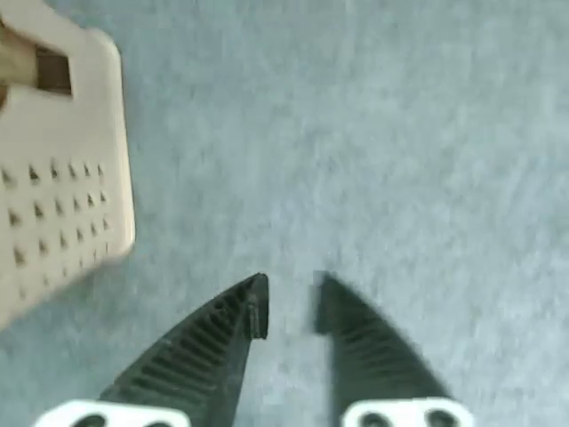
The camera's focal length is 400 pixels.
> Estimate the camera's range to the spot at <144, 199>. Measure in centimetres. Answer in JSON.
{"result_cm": 26.0}
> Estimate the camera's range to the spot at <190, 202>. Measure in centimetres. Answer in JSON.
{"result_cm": 26.2}
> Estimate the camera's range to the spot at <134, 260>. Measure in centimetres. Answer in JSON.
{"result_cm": 26.6}
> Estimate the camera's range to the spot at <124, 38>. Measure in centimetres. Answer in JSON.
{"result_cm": 24.5}
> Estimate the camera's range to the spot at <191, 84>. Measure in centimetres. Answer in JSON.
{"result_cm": 25.1}
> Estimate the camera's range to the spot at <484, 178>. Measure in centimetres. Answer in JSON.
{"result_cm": 27.0}
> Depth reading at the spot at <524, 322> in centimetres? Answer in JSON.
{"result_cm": 28.8}
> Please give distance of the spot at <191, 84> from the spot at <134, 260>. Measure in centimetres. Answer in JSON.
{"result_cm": 12.0}
